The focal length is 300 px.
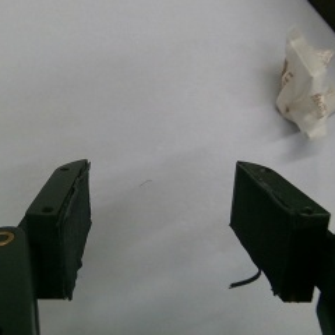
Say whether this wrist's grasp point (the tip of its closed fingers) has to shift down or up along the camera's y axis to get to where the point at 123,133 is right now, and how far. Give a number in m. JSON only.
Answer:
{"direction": "up", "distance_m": 0.024}

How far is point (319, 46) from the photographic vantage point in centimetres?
18.6

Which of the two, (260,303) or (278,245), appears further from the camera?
(260,303)

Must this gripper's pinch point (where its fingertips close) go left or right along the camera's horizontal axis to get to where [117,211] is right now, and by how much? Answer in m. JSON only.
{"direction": "left", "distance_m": 0.019}

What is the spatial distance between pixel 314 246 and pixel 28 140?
0.119 meters

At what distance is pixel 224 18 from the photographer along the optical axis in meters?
0.181

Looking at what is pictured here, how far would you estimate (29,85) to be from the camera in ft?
0.470

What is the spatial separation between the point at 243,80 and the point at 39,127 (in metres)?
0.108

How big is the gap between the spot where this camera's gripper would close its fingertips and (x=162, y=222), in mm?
24

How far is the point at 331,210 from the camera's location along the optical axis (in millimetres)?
149

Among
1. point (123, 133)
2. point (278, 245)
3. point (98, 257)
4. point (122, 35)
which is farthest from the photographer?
point (122, 35)

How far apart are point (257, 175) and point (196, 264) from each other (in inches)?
2.23

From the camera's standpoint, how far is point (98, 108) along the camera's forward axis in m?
0.146

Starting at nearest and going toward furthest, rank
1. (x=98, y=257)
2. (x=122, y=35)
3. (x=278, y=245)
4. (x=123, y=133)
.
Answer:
(x=278, y=245) < (x=98, y=257) < (x=123, y=133) < (x=122, y=35)

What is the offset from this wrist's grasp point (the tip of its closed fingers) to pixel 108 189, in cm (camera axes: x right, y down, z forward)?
(-2.4, 0.2, 1.9)

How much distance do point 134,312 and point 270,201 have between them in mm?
72

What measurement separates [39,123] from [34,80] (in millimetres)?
25

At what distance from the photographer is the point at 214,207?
139mm

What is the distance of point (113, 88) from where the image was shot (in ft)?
0.496

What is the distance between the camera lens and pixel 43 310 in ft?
0.364

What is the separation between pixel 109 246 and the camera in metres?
0.124

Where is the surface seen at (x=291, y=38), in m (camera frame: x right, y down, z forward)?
(0.059, -0.062, 0.153)

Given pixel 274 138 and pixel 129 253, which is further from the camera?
pixel 274 138

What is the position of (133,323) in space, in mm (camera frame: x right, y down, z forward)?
(-13, 60, 116)

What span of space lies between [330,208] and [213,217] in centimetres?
5.7

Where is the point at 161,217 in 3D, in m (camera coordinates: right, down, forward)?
(-0.003, 0.022, 0.133)

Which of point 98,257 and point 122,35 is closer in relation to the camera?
point 98,257
